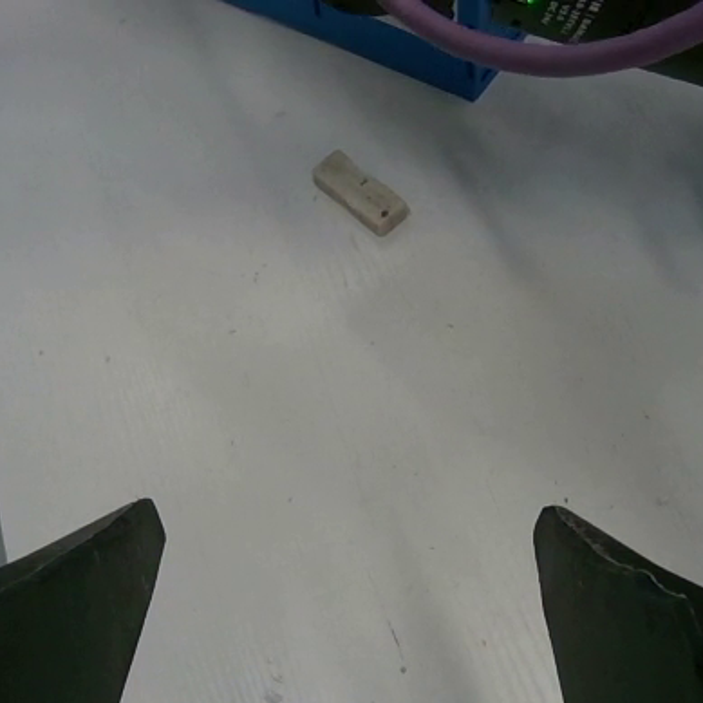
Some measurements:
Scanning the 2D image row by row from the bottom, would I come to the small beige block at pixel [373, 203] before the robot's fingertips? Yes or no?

no

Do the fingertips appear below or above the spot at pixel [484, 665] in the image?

above

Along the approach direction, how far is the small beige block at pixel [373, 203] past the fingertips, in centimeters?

24.6

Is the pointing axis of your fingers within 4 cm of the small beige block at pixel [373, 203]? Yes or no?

no

